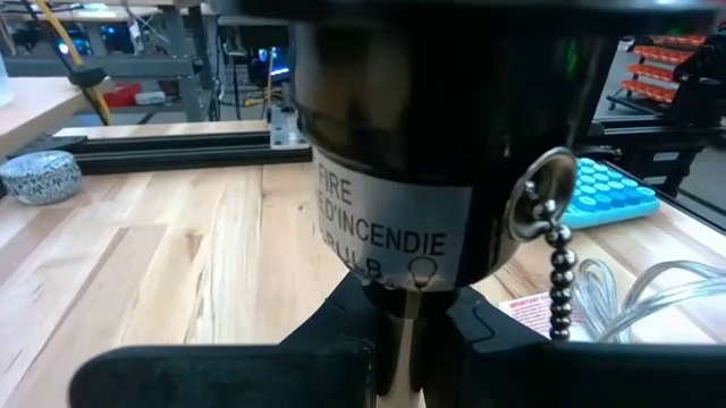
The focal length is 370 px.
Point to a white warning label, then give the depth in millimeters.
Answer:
(390,227), 61 millimeters

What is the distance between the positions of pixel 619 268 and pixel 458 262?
291 mm

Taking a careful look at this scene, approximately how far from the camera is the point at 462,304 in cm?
7.2

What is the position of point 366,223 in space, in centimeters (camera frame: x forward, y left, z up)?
(6.2, 0.0, -0.3)

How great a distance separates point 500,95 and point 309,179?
367 mm

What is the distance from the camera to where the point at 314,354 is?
0.114 ft

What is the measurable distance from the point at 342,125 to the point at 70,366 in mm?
246

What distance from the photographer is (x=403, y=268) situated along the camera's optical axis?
0.207ft

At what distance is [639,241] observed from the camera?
317 mm

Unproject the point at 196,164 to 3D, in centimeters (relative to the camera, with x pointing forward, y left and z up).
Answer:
(41.9, 19.4, 4.9)

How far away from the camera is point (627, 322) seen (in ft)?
0.774

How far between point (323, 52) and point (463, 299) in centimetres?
5.2

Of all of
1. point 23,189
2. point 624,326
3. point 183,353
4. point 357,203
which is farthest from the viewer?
point 23,189

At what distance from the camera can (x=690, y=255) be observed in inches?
11.84

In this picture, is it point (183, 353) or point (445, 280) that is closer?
point (183, 353)

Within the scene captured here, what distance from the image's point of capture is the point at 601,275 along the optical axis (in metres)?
0.284

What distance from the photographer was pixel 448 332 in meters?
0.068

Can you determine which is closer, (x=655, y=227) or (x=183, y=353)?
(x=183, y=353)
